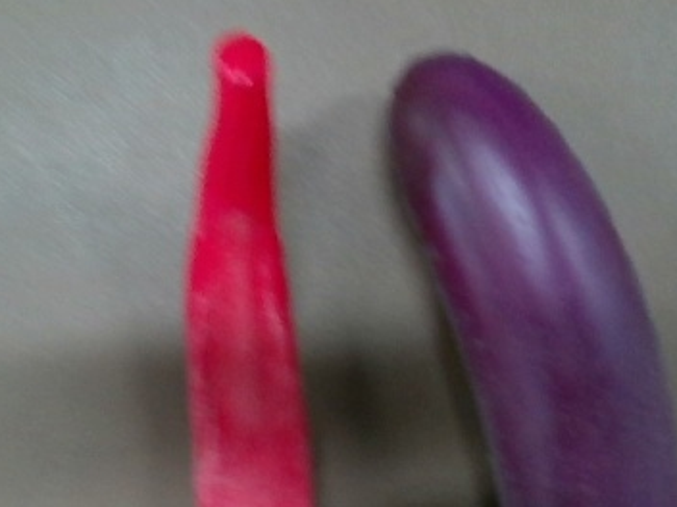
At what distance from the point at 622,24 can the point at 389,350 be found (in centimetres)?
9.9

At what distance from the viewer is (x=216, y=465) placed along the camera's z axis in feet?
0.52

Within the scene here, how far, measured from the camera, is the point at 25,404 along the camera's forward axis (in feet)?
0.55

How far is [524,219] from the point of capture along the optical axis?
0.15m

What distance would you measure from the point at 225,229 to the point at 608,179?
0.10 m

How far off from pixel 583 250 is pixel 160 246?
94mm

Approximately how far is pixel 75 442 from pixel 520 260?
0.357 ft

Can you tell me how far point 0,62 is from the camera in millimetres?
169

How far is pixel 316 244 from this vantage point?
18.0 cm

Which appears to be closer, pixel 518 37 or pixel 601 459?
pixel 601 459

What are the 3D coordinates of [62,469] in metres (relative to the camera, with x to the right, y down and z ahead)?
(-0.065, 0.051, 0.169)

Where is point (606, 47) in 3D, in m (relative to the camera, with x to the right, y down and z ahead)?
(0.066, -0.051, 0.192)

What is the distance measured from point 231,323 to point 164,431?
38 millimetres

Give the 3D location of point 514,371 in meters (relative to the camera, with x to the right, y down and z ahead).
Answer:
(0.037, 0.025, 0.157)

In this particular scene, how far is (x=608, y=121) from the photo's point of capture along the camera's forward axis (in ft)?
0.63

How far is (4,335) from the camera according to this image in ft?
0.55

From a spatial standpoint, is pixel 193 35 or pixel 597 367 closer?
pixel 597 367

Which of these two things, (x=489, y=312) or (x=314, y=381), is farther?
(x=314, y=381)

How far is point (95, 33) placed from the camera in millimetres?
172

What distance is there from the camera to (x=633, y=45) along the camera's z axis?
0.19 metres

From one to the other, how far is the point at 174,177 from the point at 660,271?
0.12 m
